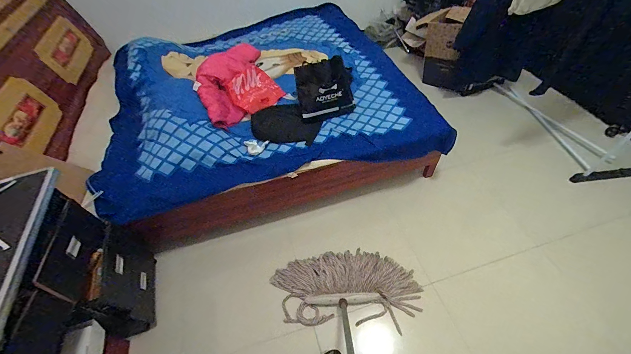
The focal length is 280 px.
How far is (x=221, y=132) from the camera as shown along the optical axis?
1.538 metres

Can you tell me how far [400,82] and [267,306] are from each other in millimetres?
1567

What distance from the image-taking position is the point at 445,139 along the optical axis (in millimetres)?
1556

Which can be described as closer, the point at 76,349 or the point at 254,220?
the point at 76,349

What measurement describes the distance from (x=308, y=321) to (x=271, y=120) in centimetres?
107.6

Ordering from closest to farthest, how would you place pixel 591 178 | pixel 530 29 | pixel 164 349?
1. pixel 164 349
2. pixel 591 178
3. pixel 530 29

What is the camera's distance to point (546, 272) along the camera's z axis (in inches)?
58.74

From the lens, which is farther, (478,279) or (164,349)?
(478,279)

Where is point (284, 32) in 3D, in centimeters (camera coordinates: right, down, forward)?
(-28.3, -133.3, 253.2)

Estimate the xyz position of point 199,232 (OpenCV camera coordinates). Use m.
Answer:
(-0.683, 0.330, 1.622)

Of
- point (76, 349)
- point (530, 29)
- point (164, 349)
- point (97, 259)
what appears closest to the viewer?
point (76, 349)

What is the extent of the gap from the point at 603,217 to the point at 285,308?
1971 mm

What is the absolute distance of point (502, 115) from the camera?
2.147 m

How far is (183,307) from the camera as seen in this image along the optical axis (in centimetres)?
146.1

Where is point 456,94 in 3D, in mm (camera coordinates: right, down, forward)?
(1285, -757, 2518)

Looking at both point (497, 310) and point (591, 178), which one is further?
point (591, 178)

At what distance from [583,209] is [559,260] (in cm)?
44.2

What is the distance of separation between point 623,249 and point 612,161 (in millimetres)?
572

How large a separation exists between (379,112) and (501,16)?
1.308 metres

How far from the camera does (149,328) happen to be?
136.9cm

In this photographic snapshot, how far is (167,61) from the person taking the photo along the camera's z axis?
1.960 meters

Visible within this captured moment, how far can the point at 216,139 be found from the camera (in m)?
1.486

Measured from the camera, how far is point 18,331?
0.864 meters
